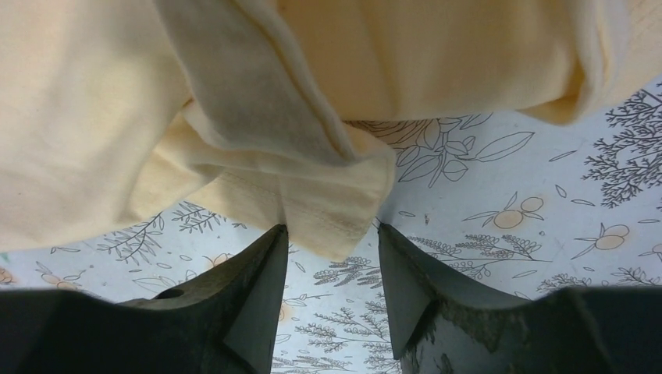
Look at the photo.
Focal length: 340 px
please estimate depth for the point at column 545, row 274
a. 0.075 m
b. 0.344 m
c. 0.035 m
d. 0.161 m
d
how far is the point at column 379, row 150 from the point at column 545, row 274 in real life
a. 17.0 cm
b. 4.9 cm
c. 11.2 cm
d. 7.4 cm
c
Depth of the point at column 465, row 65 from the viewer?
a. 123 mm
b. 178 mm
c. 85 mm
c
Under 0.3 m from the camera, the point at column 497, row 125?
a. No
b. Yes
b
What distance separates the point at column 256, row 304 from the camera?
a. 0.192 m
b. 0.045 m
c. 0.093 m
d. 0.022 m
c
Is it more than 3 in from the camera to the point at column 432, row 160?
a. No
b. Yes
b
